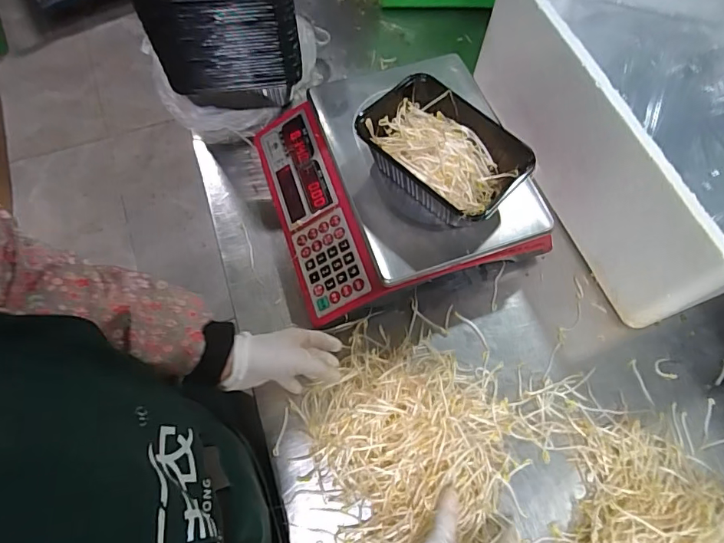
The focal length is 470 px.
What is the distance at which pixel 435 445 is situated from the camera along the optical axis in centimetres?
50.7

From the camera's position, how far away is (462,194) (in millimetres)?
510

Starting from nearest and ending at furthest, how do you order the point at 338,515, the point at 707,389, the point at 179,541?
the point at 179,541 < the point at 338,515 < the point at 707,389

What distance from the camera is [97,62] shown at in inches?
70.74

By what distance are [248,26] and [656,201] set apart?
0.518 meters

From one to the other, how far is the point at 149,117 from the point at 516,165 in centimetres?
159.8

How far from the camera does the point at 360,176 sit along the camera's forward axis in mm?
571

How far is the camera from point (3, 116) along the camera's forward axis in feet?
5.546

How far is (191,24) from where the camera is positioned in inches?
22.31

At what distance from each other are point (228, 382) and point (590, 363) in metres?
0.439

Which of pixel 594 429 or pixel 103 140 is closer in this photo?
pixel 594 429

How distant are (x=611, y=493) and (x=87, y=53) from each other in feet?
7.008

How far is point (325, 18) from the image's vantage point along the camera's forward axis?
2.679 feet

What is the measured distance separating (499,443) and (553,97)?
1.468ft

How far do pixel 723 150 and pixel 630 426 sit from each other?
346mm

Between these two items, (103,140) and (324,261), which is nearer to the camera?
(324,261)

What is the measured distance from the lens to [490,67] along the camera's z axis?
73.2 cm

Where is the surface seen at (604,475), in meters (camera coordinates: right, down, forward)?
(0.276, 0.232, 0.515)

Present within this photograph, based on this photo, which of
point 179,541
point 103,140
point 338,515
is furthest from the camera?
point 103,140

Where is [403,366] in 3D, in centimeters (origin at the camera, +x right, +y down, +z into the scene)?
(5.0, 11.1, 54.3)

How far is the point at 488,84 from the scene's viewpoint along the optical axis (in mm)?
753

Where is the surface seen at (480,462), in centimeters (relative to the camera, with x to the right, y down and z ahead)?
(13.4, 21.6, 51.8)

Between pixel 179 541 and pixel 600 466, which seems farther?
pixel 600 466
